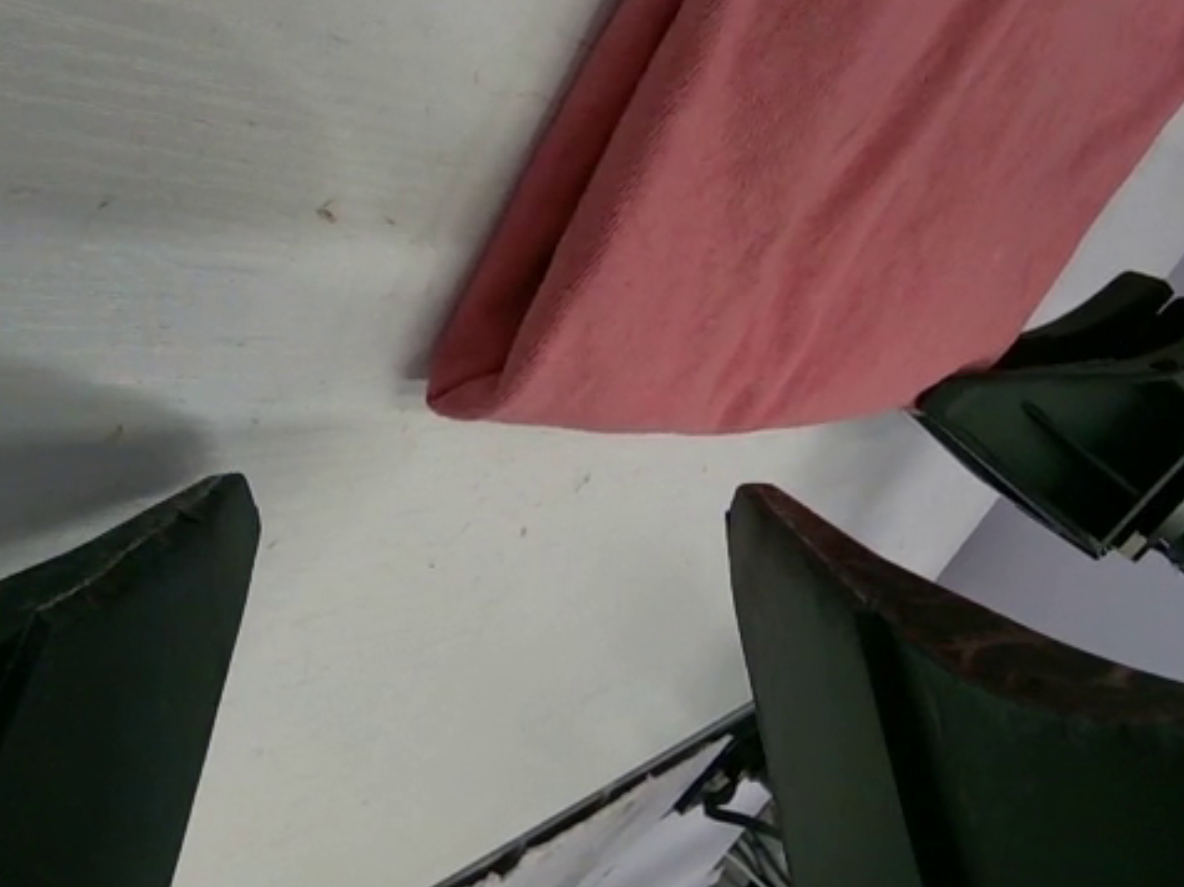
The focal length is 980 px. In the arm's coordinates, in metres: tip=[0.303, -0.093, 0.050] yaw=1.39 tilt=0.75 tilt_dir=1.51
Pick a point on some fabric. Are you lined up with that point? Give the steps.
Fabric: at (921, 11)
Where the gripper would land, going straight down: (351, 380)
Gap right in the picture ≈ 0.134 m
Gap up in the picture ≈ 0.030 m
Picture right, in the arm's axes = (cos(yaw), sin(yaw)) = (cos(1.39), sin(1.39)) = (0.180, 0.984)
Picture up, in the arm's axes = (-sin(yaw), cos(yaw)) = (-0.984, 0.180)
Move = gap right × picture right + gap up × picture up = 0.134 × (0.180, 0.984) + 0.030 × (-0.984, 0.180) = (-0.005, 0.137) m
New position = tip + move = (0.303, -0.093) + (-0.005, 0.137) = (0.298, 0.044) m
Length of the move = √((-0.005)² + 0.137²) = 0.137 m
Lined up (within 0.02 m)? 0.137 ≥ 0.02, so no
